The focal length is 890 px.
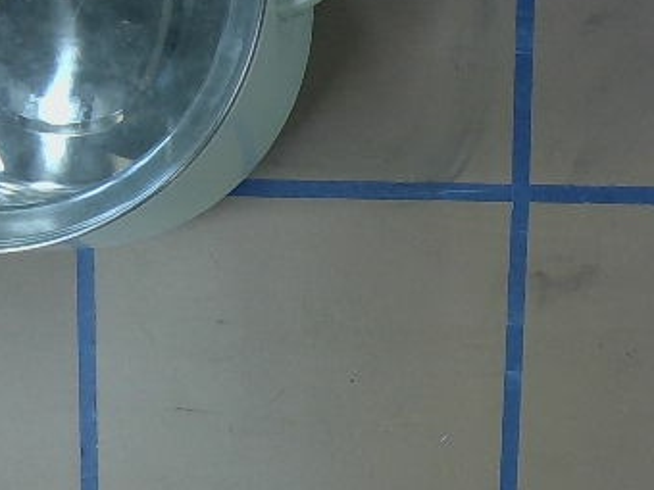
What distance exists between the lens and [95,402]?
1.716 feet

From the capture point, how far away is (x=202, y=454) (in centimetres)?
51.9

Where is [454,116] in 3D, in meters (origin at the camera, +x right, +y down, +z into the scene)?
(0.070, -0.071, 0.486)

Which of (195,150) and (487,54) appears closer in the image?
(195,150)

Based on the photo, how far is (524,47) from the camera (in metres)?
0.48

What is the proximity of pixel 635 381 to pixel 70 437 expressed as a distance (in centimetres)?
32.5

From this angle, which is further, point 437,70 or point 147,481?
point 147,481

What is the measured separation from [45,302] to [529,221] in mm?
276

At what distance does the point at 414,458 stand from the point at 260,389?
9.7 centimetres

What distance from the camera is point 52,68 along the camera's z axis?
383 mm

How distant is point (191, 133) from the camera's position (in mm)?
368

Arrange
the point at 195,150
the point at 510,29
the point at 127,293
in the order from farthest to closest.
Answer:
the point at 127,293 → the point at 510,29 → the point at 195,150

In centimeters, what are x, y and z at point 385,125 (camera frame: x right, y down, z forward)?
(3.2, -6.5, 49.1)

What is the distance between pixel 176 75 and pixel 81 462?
0.842 ft

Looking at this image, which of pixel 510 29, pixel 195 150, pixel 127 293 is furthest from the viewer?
pixel 127 293

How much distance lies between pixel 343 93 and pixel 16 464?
11.18 inches

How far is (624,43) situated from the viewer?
47.1cm

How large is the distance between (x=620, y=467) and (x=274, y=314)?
21.7 centimetres

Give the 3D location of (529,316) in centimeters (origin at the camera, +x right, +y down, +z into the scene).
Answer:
(11.4, 4.0, 49.0)

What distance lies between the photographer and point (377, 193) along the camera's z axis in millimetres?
494

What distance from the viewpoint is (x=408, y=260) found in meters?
0.49

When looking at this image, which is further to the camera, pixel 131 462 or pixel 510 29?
pixel 131 462

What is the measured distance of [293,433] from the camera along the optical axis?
1.678ft
